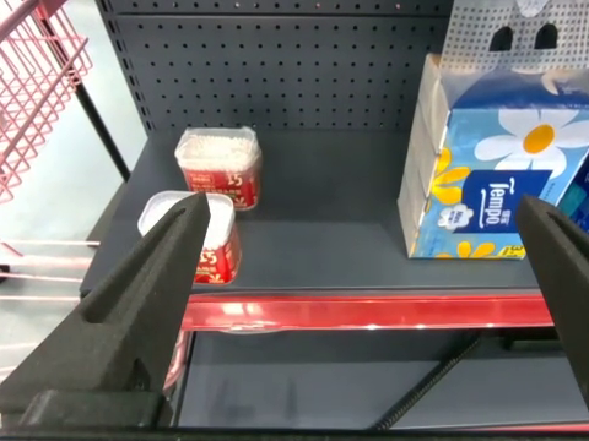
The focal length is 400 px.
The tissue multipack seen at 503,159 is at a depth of 34.1 cm.
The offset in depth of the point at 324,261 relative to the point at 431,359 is -30.4 cm.
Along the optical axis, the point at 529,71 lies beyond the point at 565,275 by 23.3 cm.
